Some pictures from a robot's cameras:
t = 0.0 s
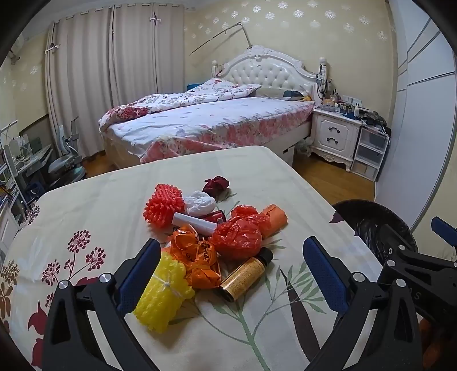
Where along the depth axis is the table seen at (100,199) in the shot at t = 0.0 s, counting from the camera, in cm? approximately 30.6cm
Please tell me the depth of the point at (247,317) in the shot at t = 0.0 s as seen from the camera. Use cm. approximately 13.4cm
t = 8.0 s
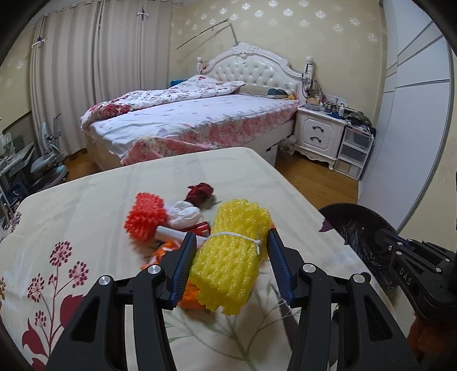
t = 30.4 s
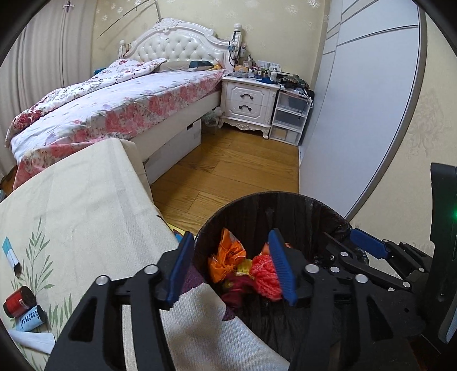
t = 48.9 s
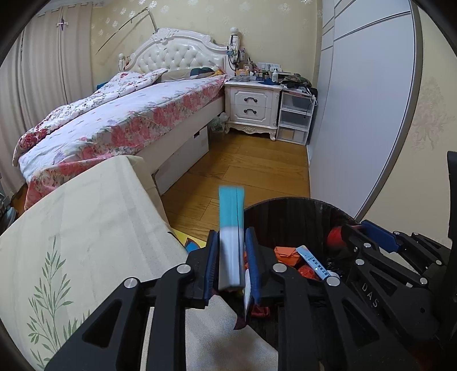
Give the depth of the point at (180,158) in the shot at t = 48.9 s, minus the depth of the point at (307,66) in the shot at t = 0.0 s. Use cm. -46.6cm
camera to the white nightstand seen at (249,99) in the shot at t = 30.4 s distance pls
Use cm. approximately 149.2cm
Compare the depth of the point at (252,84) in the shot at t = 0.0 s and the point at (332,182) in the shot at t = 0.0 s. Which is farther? the point at (252,84) in the shot at t = 0.0 s
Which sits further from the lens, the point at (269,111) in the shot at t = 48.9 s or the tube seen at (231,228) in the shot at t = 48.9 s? the point at (269,111) in the shot at t = 48.9 s
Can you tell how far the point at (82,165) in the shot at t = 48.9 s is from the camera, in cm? approximately 42.0cm
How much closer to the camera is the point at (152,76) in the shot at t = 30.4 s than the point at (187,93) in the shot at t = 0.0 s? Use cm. 78.1cm
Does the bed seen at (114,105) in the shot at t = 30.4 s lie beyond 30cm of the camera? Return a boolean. true
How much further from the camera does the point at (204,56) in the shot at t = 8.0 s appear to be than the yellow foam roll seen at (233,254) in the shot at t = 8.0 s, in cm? approximately 226.6cm
